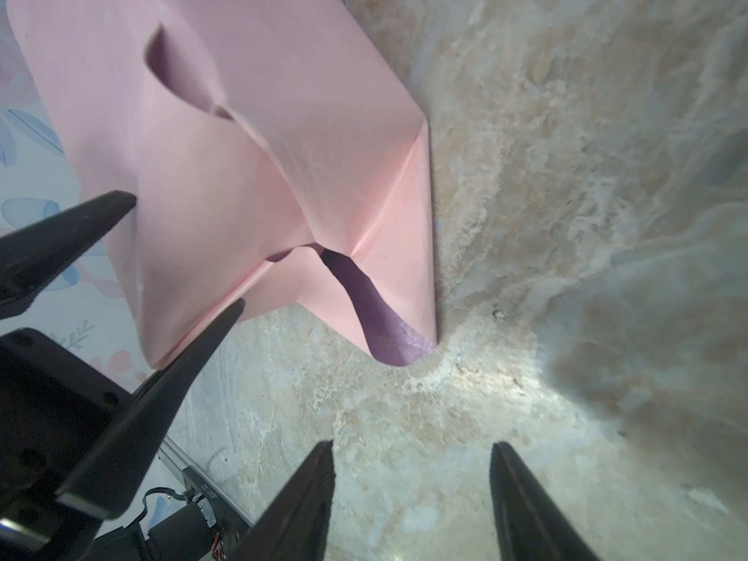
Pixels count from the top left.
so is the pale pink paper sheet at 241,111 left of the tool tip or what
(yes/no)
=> Yes
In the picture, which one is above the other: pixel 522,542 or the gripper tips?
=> The gripper tips
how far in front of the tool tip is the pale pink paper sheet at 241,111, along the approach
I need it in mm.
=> ~32mm
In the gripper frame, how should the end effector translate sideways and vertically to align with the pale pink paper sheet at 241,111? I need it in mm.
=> Left by 44mm, up by 87mm
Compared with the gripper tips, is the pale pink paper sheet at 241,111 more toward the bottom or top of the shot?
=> Top
